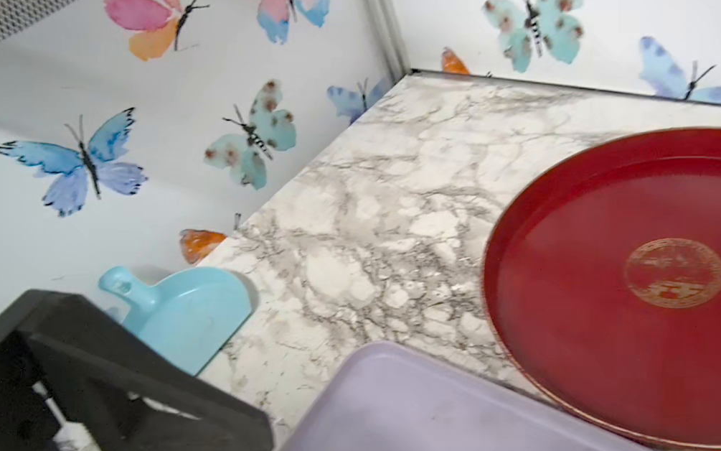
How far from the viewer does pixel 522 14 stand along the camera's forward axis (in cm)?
63.7

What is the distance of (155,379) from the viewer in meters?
0.141

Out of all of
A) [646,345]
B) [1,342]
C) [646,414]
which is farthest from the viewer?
[646,345]

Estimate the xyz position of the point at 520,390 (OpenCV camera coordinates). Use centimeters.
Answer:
(12.3, 11.7, 34.2)

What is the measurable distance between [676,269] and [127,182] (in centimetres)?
61.4

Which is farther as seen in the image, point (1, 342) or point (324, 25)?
point (324, 25)

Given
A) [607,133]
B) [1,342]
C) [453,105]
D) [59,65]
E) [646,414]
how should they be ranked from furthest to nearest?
[453,105]
[59,65]
[607,133]
[646,414]
[1,342]

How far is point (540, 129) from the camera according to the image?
0.570 m

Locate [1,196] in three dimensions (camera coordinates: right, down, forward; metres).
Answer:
(-0.379, -0.023, 0.573)

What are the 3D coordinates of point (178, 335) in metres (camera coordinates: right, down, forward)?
(-0.194, 0.115, 0.540)

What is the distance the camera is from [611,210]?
16.97 inches

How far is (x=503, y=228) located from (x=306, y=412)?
236 mm

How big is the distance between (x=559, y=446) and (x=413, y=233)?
270 millimetres

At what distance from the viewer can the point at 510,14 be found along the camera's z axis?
65.3 centimetres

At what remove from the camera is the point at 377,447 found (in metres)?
0.351

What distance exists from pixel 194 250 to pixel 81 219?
13.9 cm

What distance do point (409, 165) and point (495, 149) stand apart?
0.109 m

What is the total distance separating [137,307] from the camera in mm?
579

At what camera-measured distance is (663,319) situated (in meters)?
0.332

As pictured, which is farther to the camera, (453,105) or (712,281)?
(453,105)

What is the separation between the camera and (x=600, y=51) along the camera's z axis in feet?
1.915

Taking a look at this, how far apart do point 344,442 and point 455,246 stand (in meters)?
0.212

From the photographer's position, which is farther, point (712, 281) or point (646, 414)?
point (712, 281)
